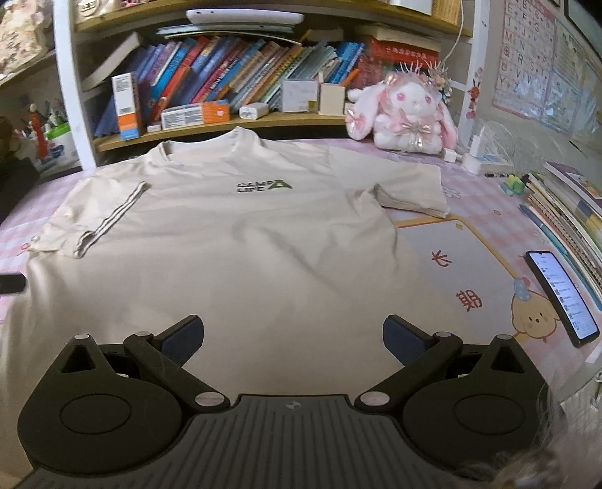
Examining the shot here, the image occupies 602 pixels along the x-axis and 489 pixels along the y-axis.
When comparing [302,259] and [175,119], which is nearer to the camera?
[302,259]

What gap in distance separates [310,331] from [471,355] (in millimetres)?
153

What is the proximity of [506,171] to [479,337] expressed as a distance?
0.51 m

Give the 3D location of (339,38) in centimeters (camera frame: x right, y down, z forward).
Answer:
(11.8, -51.6, 53.8)

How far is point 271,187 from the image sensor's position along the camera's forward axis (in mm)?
383

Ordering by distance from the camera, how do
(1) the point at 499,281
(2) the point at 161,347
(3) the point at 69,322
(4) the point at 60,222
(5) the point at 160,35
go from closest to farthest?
(2) the point at 161,347 → (3) the point at 69,322 → (1) the point at 499,281 → (4) the point at 60,222 → (5) the point at 160,35

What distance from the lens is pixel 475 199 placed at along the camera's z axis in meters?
0.40

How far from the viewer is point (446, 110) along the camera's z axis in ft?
1.56

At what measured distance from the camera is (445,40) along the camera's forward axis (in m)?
0.50

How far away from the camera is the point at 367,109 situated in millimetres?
497

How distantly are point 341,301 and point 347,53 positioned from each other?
581mm

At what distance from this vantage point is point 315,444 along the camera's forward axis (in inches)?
1.68

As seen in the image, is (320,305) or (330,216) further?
(330,216)

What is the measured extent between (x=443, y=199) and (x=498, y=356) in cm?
37.6

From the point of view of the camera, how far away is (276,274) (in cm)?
25.9

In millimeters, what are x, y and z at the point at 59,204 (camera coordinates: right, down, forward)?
(-414, -80, 369)

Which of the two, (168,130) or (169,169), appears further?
(168,130)

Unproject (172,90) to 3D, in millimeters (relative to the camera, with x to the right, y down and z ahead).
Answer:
(-254, -340, 491)

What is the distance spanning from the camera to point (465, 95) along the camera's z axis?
0.54m

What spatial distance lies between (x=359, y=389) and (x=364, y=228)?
0.18 meters

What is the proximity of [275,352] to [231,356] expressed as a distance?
33 millimetres

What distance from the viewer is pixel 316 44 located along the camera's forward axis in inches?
20.68

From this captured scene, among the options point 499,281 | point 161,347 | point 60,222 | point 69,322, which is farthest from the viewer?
point 60,222
